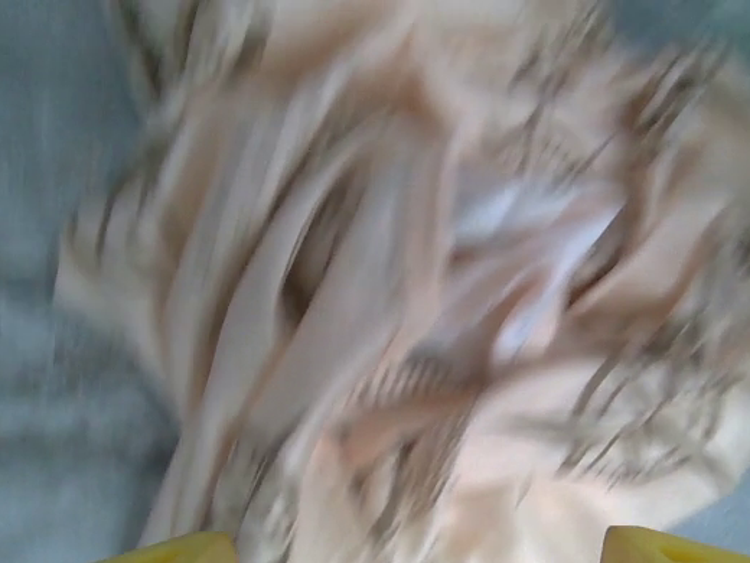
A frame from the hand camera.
**Question:** Does the fabric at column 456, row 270 lie closer than 70 millimeters to the tips of the claw? Answer yes or no.
**Answer:** No

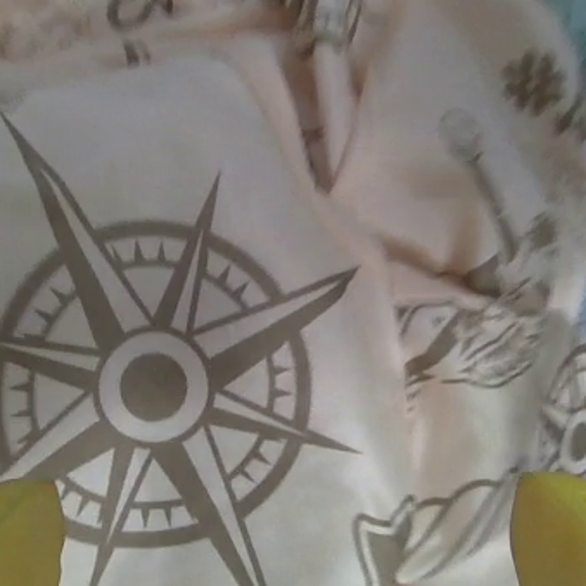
**Question:** Does the fabric at column 180, row 206 lie closer than 39 millimeters to the tips of the claw? Answer yes or no.
**Answer:** No

